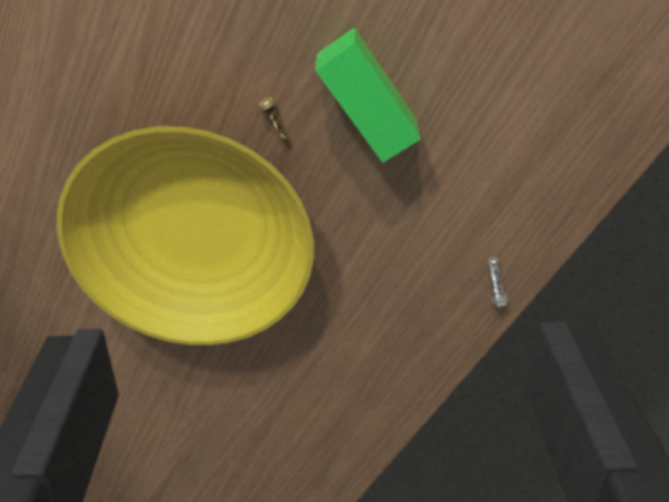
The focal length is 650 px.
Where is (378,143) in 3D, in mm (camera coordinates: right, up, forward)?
(24, 59, 357)

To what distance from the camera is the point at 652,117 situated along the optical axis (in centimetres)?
37.9

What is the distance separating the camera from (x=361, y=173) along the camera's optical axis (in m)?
0.401

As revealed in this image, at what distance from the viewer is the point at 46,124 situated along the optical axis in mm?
386

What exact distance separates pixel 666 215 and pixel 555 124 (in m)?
0.912

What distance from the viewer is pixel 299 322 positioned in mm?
466

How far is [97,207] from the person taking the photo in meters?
0.400

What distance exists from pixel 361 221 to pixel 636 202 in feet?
2.953

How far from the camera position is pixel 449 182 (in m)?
0.404

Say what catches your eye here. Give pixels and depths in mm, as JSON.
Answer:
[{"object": "bowl", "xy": [185, 235], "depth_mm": 423}, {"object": "bolt", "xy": [273, 116], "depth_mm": 375}, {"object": "block", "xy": [368, 95], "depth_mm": 343}]

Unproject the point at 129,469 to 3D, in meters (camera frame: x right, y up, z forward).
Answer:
(-0.176, -0.186, 0.557)

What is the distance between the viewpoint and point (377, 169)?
39.9 cm

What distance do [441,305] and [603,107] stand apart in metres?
0.164

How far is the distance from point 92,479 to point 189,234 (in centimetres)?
27.8

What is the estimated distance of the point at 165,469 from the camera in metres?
0.556
